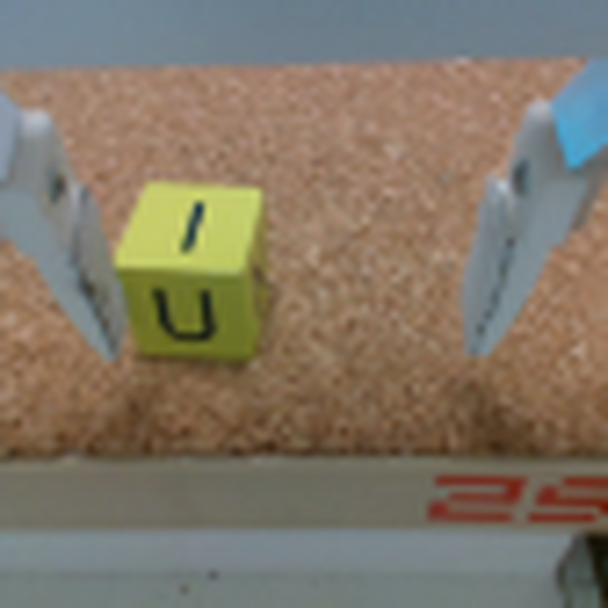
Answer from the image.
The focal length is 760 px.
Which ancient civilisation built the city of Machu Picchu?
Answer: Machu Picchu was built by the Inca.
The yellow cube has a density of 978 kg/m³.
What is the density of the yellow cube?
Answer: 978 kg/m³
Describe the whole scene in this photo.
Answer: Two grey gripper fingers reach in from either side over a speckled brown, cork-like surface. A yellow cube with dark markings sits between them, close to the left finger. A pale edge with red markings runs along the front of the surface.
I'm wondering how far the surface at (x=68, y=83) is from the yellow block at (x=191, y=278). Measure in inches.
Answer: About 6.3 inches.
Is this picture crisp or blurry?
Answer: Blurry, low resolution
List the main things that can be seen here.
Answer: Yellow cube, two gripper fingers, cork-like surface, pale edge with red markings
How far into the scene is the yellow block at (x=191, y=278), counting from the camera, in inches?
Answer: About 7.6 inches.
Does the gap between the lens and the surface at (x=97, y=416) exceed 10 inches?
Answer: Nope.
